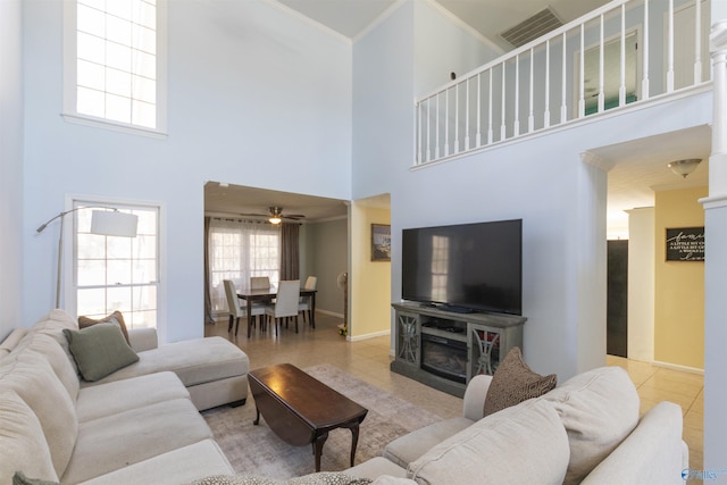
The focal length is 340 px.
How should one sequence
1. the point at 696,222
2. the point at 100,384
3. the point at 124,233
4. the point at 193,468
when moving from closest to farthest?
the point at 193,468 → the point at 100,384 → the point at 124,233 → the point at 696,222

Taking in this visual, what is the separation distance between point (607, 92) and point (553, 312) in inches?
144

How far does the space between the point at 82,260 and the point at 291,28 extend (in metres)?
4.07

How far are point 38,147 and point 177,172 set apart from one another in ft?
3.94

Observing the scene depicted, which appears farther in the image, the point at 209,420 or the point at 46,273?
the point at 46,273

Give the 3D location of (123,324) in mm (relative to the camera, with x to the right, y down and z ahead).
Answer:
(-2173, 740, 3041)

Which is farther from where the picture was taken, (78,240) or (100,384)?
(78,240)

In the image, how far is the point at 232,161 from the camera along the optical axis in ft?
14.4

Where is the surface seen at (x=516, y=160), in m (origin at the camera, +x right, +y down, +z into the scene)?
(1.56, -0.83, 3.43)

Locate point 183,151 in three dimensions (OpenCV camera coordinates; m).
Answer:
(-2.16, -1.09, 4.04)

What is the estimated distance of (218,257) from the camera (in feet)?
23.8

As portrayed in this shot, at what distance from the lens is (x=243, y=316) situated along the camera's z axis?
7266 mm

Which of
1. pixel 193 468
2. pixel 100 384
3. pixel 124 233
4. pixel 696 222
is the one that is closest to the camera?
pixel 193 468

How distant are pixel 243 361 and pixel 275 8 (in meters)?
4.71

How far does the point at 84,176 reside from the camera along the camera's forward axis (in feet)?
11.3

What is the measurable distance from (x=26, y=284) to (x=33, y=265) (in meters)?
0.18

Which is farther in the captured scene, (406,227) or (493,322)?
(406,227)

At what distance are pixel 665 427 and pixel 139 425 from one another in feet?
7.68

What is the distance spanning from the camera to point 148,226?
3873 millimetres

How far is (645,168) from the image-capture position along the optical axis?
11.1 feet

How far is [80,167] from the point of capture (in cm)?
344

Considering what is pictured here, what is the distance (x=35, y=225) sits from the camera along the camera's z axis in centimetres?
321

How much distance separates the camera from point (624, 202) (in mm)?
4922
